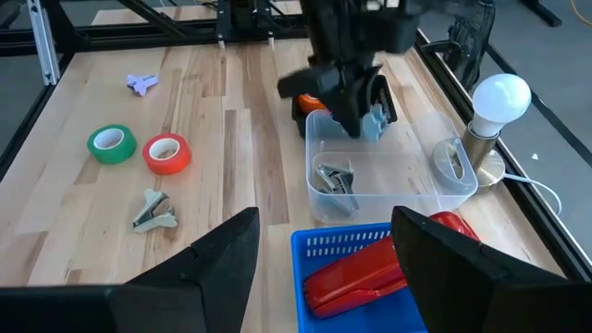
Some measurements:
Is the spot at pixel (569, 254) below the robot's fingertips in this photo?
yes

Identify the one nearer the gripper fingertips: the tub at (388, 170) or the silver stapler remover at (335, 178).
silver stapler remover

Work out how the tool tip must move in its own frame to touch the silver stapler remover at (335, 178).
right by 33 mm, down by 106 mm, forward by 284 mm

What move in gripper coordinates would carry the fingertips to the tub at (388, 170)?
right by 118 mm, down by 110 mm, forward by 325 mm

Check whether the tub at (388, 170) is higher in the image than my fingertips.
yes

